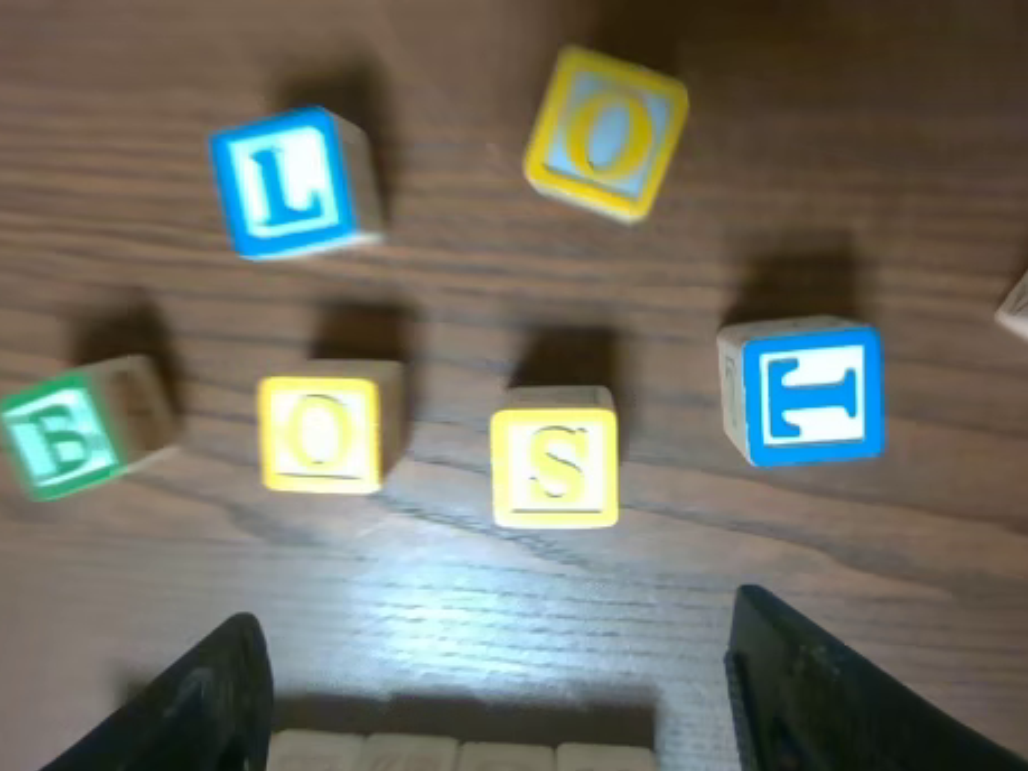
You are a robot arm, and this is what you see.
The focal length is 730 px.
**A box must be placed so both the block near column 612, row 108 and the green-edged cube near column 86, row 424 are to its right in the image. Which one should it sit just beside, the green-edged cube near column 86, row 424 or the block near column 612, row 108?
(A) the green-edged cube
(B) the block**
(A)

**On a mirror-reversed display of this view, which side of the block near column 612, row 108 would the green-edged cube near column 86, row 424 show up on, right or left?
(A) left
(B) right**
(B)

